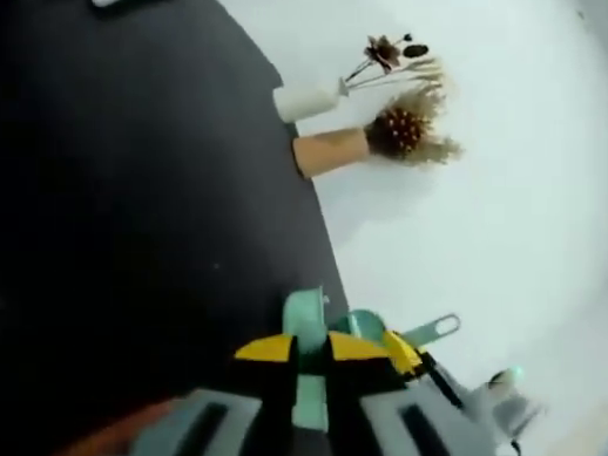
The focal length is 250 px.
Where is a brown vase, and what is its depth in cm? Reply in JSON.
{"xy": [319, 154], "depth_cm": 44.9}
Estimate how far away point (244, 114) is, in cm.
24.8
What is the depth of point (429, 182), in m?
0.576
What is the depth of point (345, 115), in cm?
57.1
